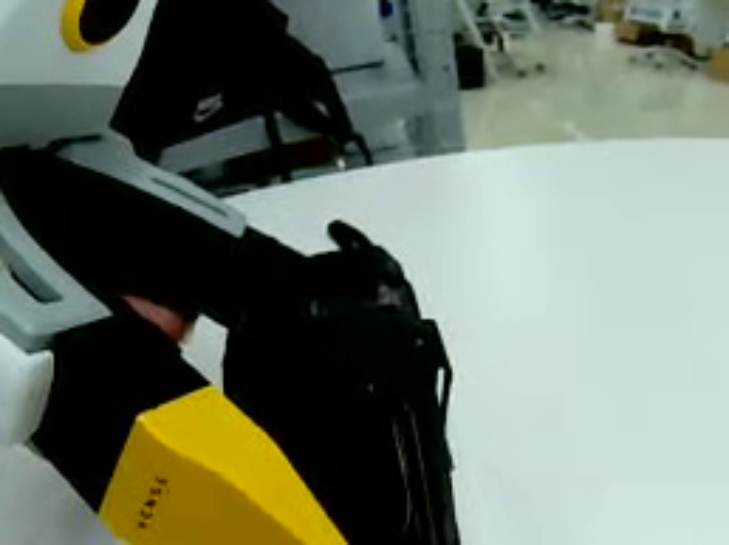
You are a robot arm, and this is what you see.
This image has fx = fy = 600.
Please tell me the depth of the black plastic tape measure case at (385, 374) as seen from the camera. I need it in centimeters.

11.9

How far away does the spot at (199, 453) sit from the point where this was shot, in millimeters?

89

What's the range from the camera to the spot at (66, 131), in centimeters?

14.6

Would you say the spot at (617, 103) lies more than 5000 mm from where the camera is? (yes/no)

No

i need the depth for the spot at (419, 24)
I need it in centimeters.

82.0

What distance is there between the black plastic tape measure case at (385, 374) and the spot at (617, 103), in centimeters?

322.8

